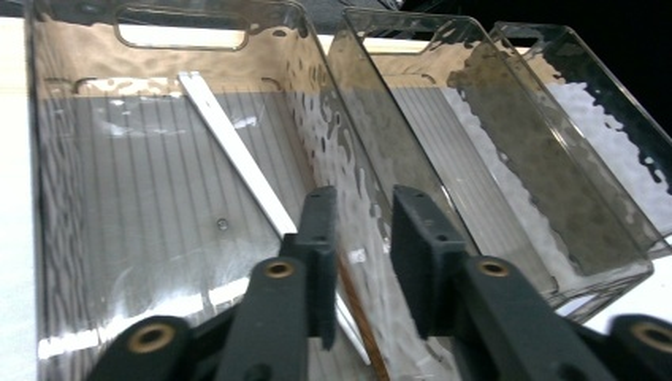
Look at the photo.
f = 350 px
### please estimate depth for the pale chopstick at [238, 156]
9.7 inches

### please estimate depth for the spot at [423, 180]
8.7 inches

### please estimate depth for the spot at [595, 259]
10.8 inches

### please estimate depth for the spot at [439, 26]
12.6 inches

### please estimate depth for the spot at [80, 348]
6.0 inches

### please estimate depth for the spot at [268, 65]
11.2 inches

